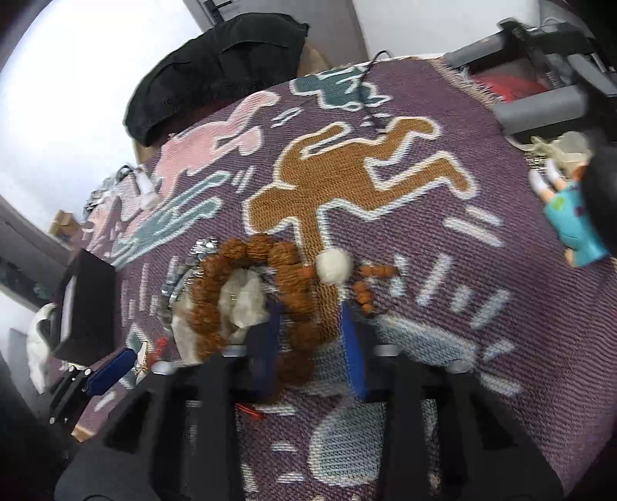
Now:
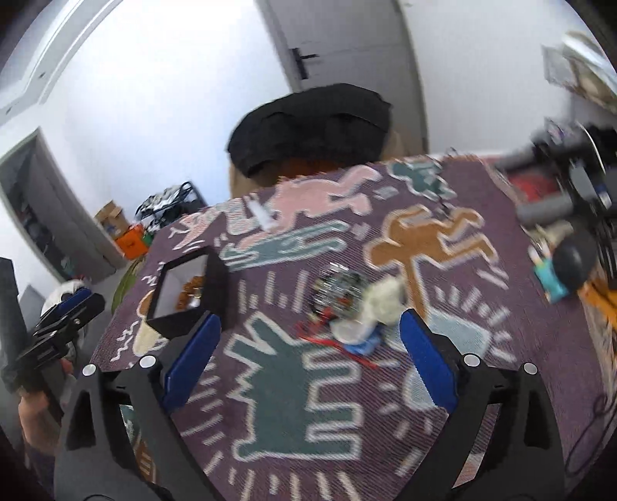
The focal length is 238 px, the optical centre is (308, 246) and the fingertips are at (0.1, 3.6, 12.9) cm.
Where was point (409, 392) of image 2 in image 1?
[318, 459]
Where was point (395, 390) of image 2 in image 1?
[295, 454]
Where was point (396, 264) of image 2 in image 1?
[289, 223]
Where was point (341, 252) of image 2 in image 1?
[213, 218]
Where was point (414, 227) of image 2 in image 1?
[321, 155]
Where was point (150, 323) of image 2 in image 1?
[56, 355]
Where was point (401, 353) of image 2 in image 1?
[300, 396]
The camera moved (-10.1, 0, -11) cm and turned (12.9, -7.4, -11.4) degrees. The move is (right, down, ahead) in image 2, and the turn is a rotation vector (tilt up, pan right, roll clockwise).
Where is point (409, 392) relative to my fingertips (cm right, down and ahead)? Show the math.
Same point in image 1: (318, 459)
Lens distortion: too large to triangulate
Depth ≈ 17.2 cm
Right of the camera ≈ 9.1 cm
Down from the camera ≈ 13.2 cm
Offset = (right, down, depth) − fingertips = (9.1, 13.2, 17.2) − (0.1, 3.6, 12.9) = (9.0, 9.6, 4.3) cm
Between the fingers? no
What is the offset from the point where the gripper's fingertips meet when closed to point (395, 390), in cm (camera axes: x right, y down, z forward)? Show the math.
Same point in image 1: (295, 454)
Lens distortion: too large to triangulate
Depth ≈ 17.9 cm
Right of the camera ≈ 7.9 cm
Down from the camera ≈ 13.2 cm
Offset = (right, down, depth) − fingertips = (7.9, 13.2, 17.9) − (0.1, 3.6, 12.9) = (7.8, 9.6, 5.0) cm
Between the fingers? no
